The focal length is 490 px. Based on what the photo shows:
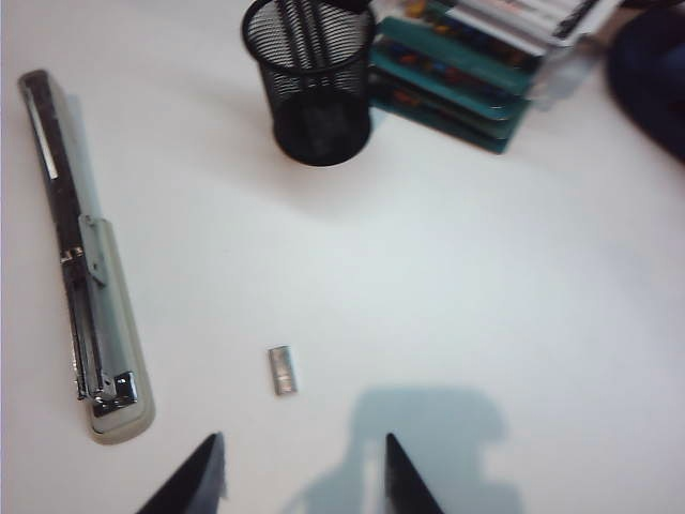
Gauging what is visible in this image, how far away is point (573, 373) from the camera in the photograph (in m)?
0.311

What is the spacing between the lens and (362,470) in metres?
0.290

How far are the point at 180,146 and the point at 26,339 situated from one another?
184mm

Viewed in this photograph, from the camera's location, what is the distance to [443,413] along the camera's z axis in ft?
0.992

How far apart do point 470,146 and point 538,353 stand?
17.4cm

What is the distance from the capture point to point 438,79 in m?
0.393

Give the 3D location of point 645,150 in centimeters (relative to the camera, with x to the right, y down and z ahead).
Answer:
(23.7, -8.4, 39.0)

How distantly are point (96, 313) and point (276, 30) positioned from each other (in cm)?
22.4

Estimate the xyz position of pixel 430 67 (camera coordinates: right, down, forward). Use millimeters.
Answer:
(66, -151, 394)

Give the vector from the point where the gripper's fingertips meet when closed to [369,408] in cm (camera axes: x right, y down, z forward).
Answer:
(2.2, 5.9, 21.0)

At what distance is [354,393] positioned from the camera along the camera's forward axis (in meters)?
0.310

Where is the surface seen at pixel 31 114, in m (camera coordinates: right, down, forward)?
(-0.245, -0.109, 0.377)

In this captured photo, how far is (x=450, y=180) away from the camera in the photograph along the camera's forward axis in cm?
38.2

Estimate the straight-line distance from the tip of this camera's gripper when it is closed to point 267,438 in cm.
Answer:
22.1

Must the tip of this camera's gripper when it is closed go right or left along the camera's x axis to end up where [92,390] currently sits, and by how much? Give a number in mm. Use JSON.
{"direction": "left", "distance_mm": 145}

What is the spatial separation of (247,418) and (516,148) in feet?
0.945

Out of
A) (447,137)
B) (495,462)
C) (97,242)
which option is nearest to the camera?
(495,462)

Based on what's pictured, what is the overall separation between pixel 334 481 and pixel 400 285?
132mm

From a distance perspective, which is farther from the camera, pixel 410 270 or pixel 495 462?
pixel 410 270

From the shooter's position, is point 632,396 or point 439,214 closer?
point 632,396

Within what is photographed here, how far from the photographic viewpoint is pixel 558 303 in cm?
33.3

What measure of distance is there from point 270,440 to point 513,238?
0.715 ft

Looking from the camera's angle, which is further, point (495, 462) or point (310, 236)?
point (310, 236)

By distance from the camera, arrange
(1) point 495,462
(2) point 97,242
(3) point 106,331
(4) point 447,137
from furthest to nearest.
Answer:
1. (4) point 447,137
2. (2) point 97,242
3. (3) point 106,331
4. (1) point 495,462

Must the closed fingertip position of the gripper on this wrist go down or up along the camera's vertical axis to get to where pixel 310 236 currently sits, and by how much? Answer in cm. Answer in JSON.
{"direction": "up", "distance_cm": 5.2}

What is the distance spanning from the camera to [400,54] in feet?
1.317

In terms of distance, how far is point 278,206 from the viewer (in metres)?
0.376
